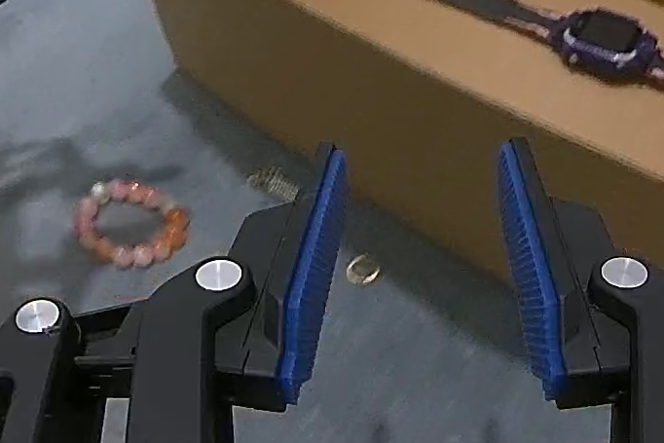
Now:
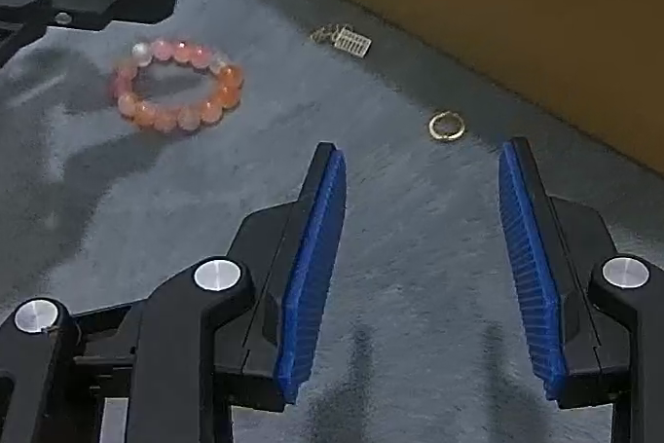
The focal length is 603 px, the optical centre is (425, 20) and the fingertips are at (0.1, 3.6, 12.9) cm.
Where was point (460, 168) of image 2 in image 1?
[374, 304]
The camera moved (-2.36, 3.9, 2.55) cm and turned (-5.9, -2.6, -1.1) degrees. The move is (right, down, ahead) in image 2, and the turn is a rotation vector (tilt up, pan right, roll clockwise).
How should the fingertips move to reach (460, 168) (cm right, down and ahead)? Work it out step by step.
In image 1: (374, 304)
Lens distortion: too large to triangulate
Depth ~ 20.4 cm
Right of the camera = (x - centre x) * depth / focal length = (460 - 425) * 20.4 / 603 = 1.2 cm
Down from the camera = (y - centre y) * depth / focal length = (168 - 20) * 20.4 / 603 = 5.0 cm
From the fingertips = (right, down, depth) - fingertips = (1.2, 5.0, 20.4) - (0.1, 3.6, 12.9) = (1.1, 1.4, 7.5) cm
Would the fingertips close on that exact spot? no
